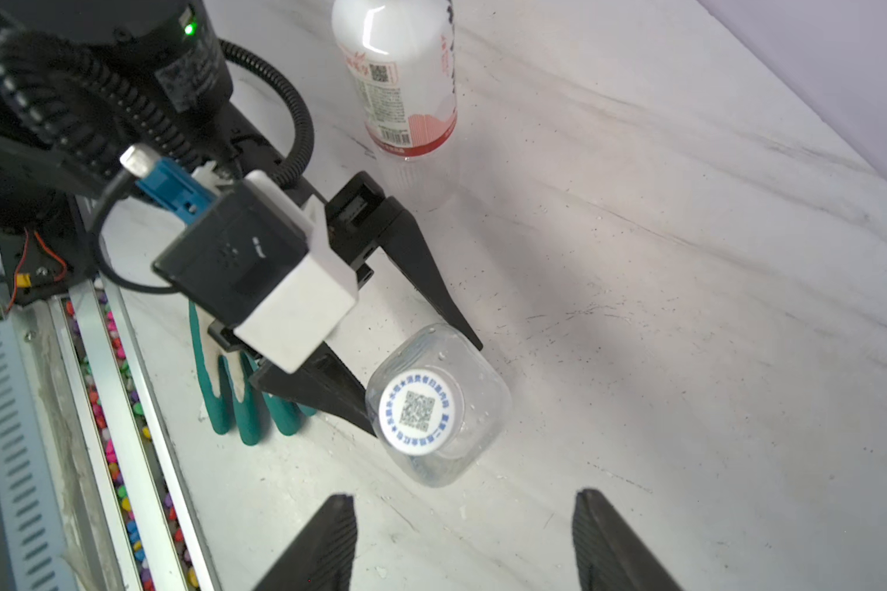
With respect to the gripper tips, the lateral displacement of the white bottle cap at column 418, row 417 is 1.7 centimetres left.
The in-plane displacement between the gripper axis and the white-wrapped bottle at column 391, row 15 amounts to 4.1 centimetres left and 11.7 centimetres up.
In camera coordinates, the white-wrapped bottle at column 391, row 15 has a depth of 21.8 centimetres.
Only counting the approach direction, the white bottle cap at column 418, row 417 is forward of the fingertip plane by 4.9 centimetres.
